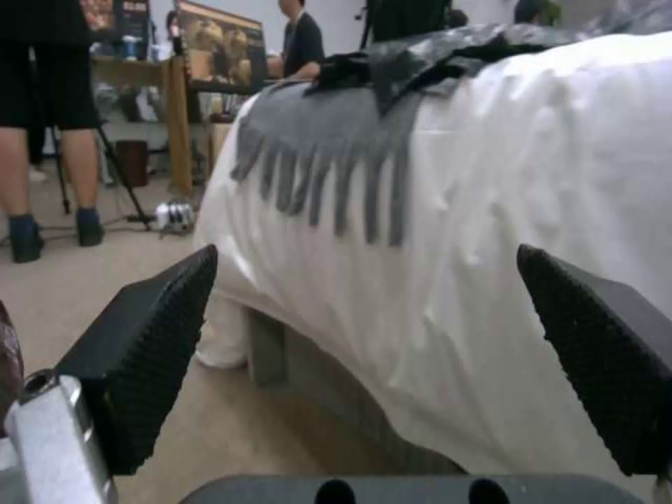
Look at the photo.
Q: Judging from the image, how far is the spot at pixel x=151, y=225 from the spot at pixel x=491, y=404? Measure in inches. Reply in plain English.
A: 79.8in or so.
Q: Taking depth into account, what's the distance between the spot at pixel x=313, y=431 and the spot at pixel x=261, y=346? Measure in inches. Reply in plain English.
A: About 8.3in.
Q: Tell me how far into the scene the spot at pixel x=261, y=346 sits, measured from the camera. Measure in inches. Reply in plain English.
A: The spot at pixel x=261, y=346 sits about 34.4in away.
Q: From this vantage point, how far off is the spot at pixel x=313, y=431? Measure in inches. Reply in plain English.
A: 30.3in from the camera.
